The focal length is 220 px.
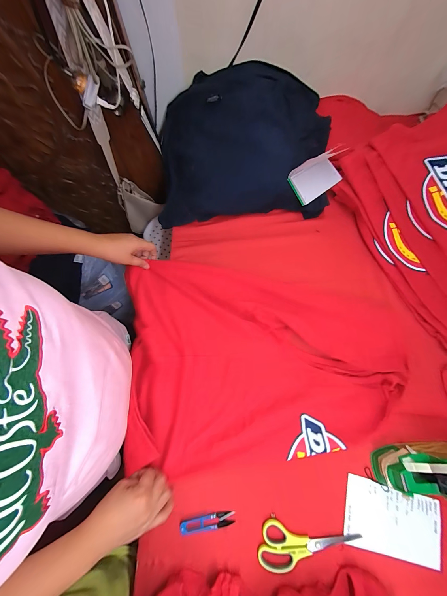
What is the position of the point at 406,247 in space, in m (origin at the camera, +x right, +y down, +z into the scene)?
(0.454, -0.125, 0.528)

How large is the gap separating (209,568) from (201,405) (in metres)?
0.273

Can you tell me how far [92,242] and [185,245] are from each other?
0.220 metres

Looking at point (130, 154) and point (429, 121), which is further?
point (130, 154)

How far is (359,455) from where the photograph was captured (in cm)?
42.6

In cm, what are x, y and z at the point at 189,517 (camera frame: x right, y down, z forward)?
(-6.4, 42.5, 42.7)

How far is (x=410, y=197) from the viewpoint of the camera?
0.538m

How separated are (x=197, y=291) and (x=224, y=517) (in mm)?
465

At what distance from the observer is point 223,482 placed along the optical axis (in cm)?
44.1

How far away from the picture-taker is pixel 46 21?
18.12 inches

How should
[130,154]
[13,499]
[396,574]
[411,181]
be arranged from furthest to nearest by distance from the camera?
[130,154]
[411,181]
[396,574]
[13,499]

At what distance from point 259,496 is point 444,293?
1.948ft

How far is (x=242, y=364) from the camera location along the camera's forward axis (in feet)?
1.623

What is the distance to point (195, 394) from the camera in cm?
47.8

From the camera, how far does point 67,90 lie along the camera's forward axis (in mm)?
587

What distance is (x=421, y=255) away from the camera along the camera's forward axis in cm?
51.6

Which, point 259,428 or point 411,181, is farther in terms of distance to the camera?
point 411,181

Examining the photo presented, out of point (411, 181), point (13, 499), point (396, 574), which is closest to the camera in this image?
point (13, 499)

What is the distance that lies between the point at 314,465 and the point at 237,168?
0.700 metres

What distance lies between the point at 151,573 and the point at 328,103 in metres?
1.205

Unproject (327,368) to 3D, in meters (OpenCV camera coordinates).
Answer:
(0.229, 0.154, 0.471)

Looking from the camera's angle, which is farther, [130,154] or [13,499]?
[130,154]

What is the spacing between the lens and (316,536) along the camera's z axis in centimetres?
39.8
